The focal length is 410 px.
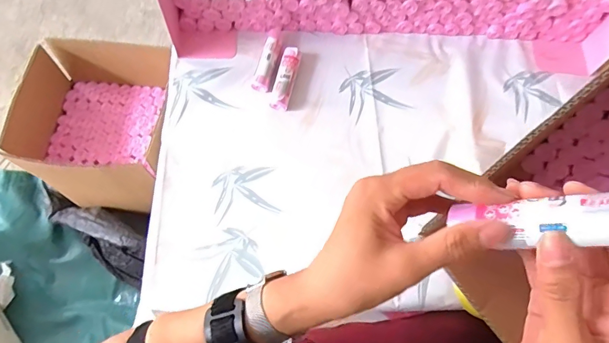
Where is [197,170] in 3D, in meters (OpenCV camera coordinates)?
(-0.169, -0.002, 0.651)

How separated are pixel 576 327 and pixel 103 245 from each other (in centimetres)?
101.2

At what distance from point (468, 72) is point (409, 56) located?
0.367 feet

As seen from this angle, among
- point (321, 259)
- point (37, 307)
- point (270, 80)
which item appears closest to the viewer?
point (321, 259)

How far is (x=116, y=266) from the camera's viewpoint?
1036 mm

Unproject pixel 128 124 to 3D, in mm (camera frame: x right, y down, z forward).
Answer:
(-420, -112, 983)

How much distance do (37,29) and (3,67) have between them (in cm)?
17.8

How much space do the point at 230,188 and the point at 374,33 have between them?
401mm

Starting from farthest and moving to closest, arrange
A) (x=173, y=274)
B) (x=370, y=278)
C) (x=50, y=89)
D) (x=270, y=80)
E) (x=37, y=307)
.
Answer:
(x=37, y=307), (x=50, y=89), (x=270, y=80), (x=173, y=274), (x=370, y=278)

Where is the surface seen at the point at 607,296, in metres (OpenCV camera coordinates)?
(0.175, 0.072, 0.238)

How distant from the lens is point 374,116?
708mm

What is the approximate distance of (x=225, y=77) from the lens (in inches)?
28.33

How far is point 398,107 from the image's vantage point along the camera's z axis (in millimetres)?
726

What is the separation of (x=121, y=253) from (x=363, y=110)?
27.66 inches

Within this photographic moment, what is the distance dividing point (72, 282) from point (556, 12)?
1241 mm

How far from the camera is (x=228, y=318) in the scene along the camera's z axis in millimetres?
294

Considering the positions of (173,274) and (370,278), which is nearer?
(370,278)

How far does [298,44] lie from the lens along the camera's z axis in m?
0.75

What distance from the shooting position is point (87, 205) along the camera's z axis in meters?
1.08

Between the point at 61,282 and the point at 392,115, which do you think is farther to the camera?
the point at 61,282

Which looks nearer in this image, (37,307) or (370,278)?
(370,278)

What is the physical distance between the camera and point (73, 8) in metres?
1.48

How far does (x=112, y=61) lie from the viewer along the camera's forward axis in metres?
1.00
